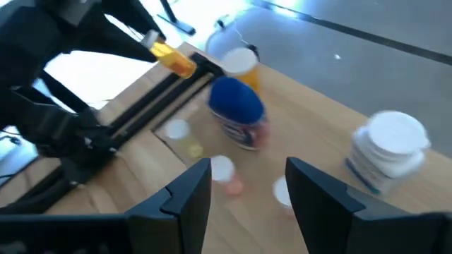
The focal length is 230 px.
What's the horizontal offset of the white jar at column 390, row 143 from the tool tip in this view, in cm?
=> 11.1 cm right.
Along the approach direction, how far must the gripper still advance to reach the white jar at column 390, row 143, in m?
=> 0.062 m.
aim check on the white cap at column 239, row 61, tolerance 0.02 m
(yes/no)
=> No.
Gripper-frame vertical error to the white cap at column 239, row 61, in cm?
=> 3.2 cm up.
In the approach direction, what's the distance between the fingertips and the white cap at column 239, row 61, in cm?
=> 20.8 cm.
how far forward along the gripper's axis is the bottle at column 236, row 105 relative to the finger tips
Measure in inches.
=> 4.9 in.
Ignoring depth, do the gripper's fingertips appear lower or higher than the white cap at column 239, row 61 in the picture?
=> Lower.
